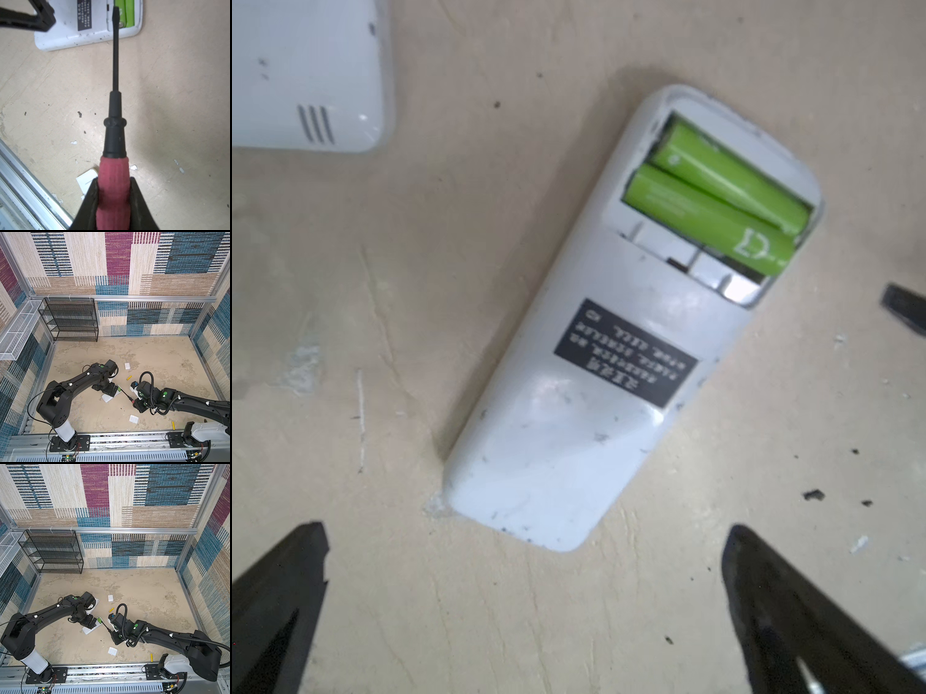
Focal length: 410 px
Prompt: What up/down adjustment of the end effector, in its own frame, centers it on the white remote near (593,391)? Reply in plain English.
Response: Viewed through the wrist-mounted camera, the white remote near (593,391) is displaced vertically from the gripper's boresight by 1.5 cm up.

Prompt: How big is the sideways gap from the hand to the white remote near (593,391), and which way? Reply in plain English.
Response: With respect to the gripper tips, the lateral displacement of the white remote near (593,391) is 2.2 cm right.

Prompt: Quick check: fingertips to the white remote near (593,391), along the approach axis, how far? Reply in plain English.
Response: Projected onto the approach axis, the distance from the fingertips to the white remote near (593,391) comes to 3.6 cm.

